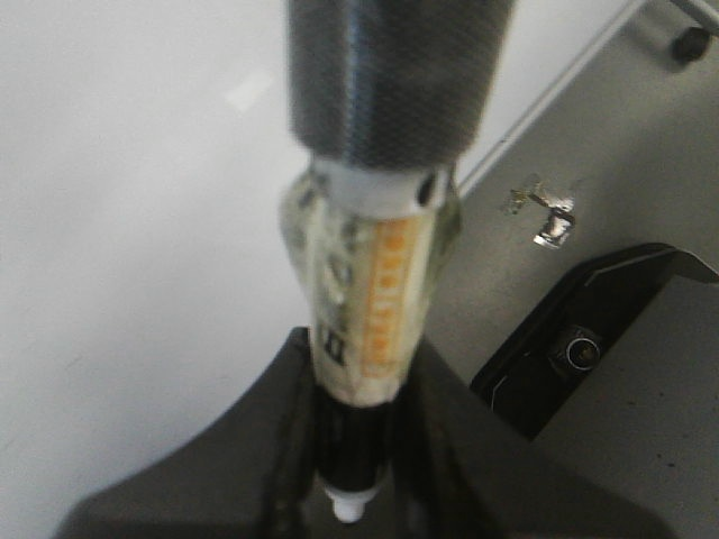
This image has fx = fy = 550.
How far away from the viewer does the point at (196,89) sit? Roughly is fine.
23 cm
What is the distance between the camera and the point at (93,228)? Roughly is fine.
23 cm
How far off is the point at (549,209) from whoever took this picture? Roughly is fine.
109 cm
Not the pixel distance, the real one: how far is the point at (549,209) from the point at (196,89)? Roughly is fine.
97 cm
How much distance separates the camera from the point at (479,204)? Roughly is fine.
111 cm
